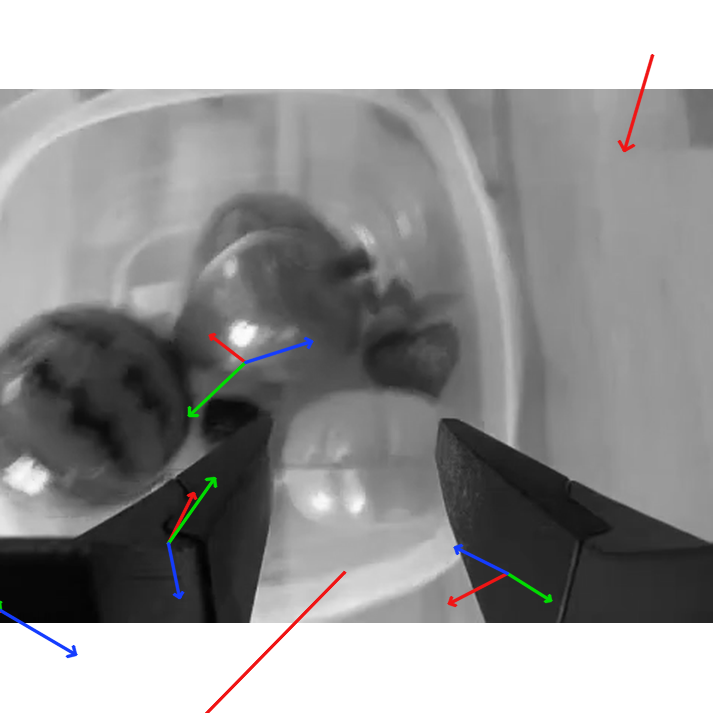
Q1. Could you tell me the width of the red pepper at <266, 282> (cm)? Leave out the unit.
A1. 5.6

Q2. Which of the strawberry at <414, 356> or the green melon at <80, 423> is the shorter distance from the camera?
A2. green melon

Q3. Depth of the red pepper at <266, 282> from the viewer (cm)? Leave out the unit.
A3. 13.2

